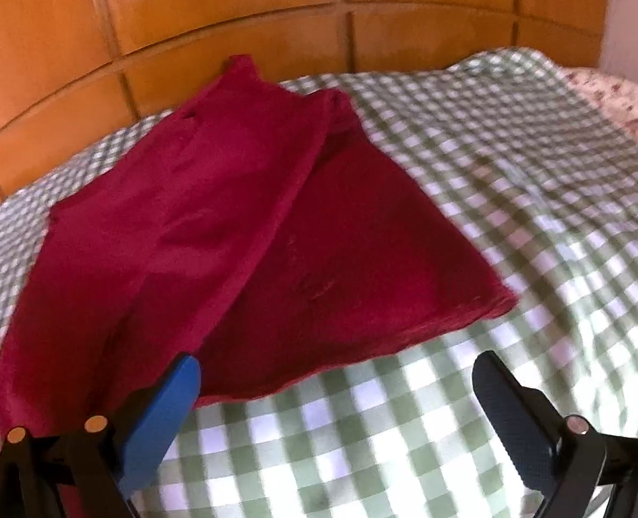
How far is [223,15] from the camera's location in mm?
419

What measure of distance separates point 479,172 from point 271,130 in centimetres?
20.8

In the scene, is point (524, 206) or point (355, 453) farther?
point (524, 206)

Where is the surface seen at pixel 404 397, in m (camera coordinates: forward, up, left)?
(0.158, -0.072, -0.044)

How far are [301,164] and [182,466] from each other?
0.796 ft

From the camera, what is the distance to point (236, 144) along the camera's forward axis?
29.8 cm

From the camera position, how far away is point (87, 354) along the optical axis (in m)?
0.167

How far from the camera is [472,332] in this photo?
175mm

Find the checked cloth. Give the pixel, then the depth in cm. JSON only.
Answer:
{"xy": [524, 226], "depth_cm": 21.8}

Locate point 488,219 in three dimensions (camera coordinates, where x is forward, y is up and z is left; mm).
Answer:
(239, 32, -135)

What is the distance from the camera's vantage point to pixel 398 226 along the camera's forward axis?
0.716 ft

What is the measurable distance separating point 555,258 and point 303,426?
198mm

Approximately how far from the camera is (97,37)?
1.212ft

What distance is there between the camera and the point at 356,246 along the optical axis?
0.213 m

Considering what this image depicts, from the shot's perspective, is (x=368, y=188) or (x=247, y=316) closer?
(x=247, y=316)

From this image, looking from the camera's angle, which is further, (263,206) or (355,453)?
(263,206)

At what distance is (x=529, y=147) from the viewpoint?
0.340 metres

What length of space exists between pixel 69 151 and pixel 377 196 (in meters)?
0.610
